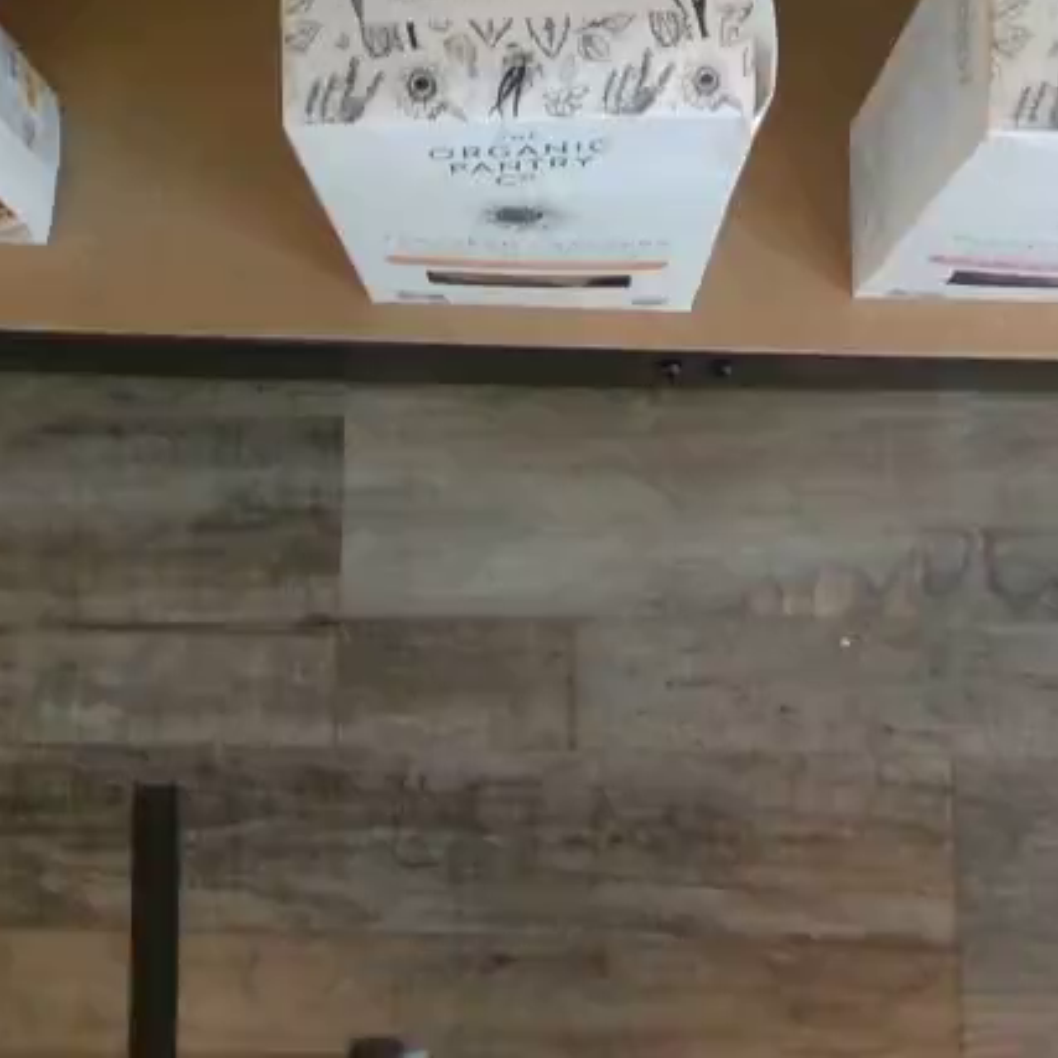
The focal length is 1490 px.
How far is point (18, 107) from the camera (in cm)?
51.8
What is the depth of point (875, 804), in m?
0.596
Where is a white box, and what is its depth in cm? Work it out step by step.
Location: (529, 73)
Endpoints: (282, 92), (770, 101)
Size in pixels = √((770 − 282)² + (101 − 92)²) = 488 px
Actual size ≈ 12.3 cm
Depth = focal length × actual size ÷ size in pixels = 1490 × 12.3 ÷ 488 = 37.6 cm
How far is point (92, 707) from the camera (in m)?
0.610
